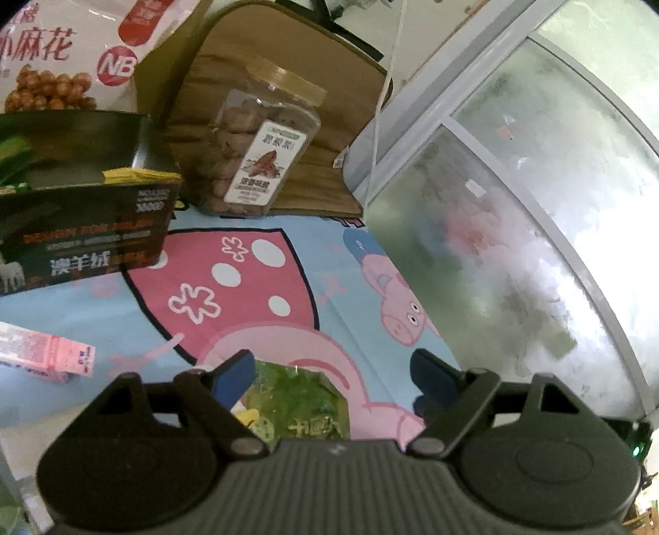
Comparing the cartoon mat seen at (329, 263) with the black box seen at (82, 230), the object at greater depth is the cartoon mat.
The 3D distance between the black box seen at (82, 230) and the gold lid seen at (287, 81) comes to 0.213 meters.
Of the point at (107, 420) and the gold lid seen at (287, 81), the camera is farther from the gold lid seen at (287, 81).
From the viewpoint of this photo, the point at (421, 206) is 0.551 meters away.
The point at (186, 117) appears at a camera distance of 0.322 meters.
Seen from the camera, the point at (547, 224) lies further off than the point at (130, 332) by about 0.227 meters.
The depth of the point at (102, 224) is 0.153 meters.
